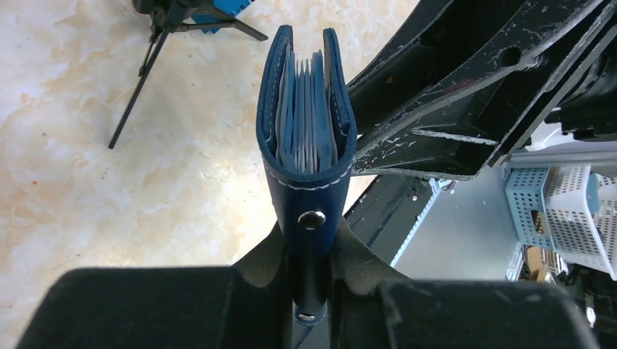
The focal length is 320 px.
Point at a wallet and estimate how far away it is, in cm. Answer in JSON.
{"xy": [307, 131], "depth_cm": 8.2}
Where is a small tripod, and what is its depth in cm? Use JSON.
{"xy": [166, 19], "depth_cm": 21.0}
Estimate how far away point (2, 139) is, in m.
0.203
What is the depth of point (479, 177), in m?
0.700
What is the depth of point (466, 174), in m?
0.163
